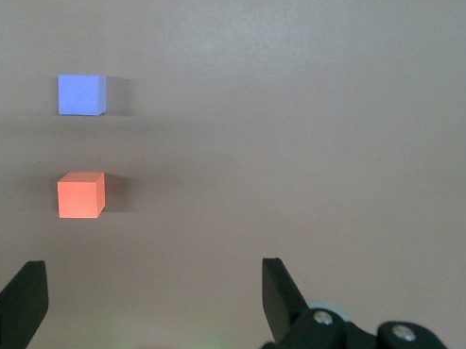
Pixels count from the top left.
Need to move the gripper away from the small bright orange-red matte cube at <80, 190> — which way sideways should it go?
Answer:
right
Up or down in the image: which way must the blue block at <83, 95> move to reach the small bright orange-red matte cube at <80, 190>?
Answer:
down
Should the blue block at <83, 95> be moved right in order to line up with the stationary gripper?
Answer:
yes
